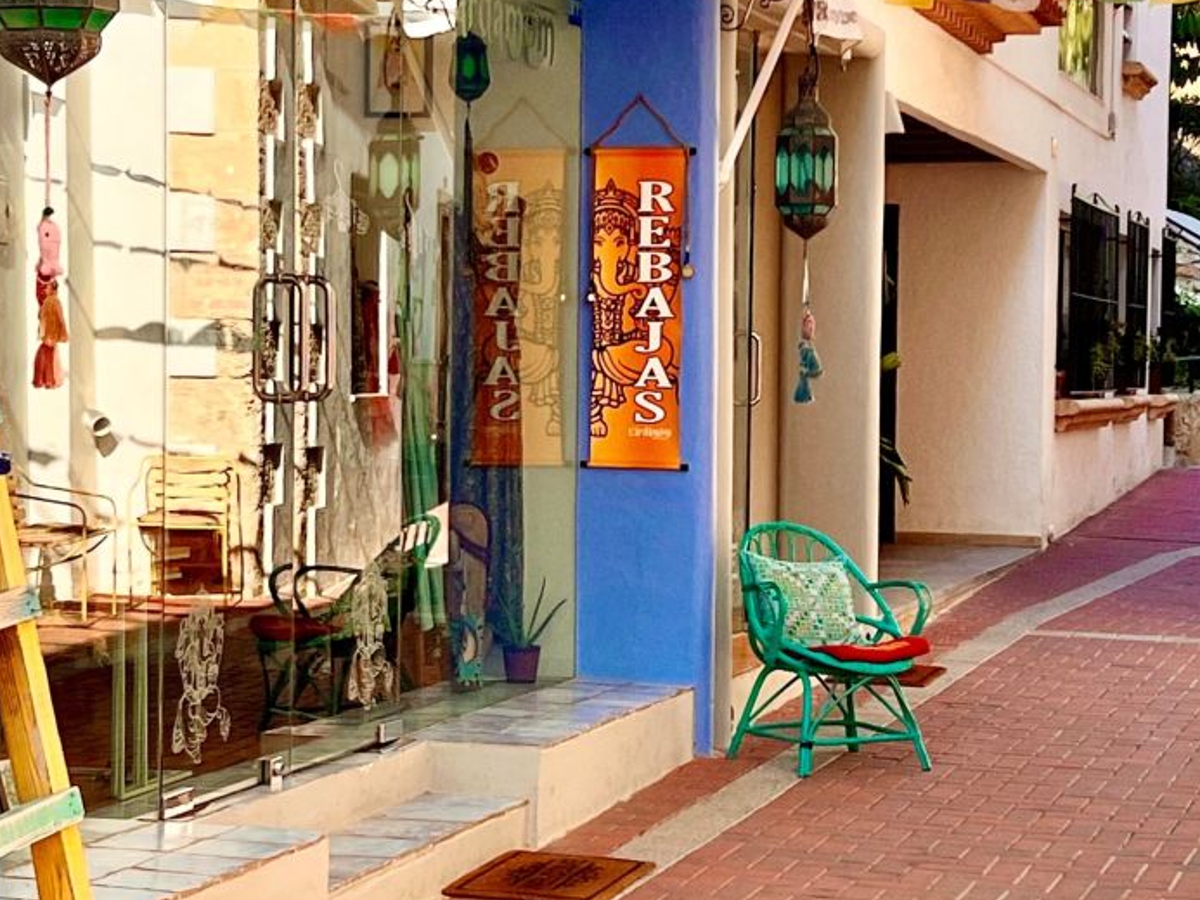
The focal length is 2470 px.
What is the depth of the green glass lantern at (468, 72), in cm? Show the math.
Edges: (470, 31), (470, 103)
Actual size ≈ 25.3 cm
Apparent size = 103 - 31 = 72 px
Distance from the camera = focal length * actual size / apparent size = 2470 * 25.3 / 72 = 867.9 cm
